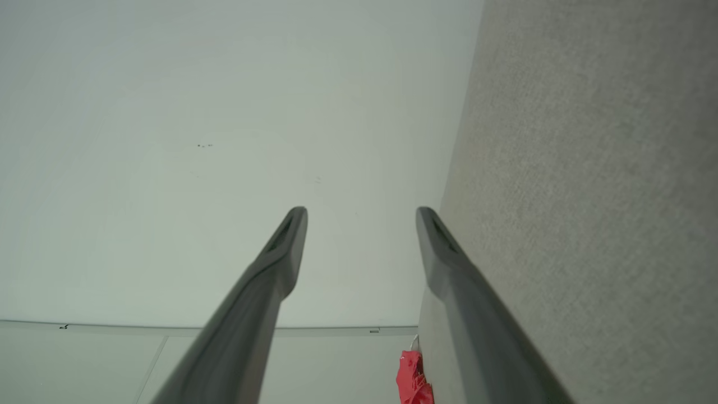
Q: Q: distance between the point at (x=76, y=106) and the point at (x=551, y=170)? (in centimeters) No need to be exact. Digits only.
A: 85
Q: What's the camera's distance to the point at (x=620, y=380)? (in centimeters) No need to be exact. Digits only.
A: 13
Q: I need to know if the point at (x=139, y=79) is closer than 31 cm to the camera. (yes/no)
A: No.
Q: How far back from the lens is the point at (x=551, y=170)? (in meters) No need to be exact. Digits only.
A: 0.18
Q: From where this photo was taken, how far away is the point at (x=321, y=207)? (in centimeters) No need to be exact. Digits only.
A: 71
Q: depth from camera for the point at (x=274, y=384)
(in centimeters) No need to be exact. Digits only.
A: 89
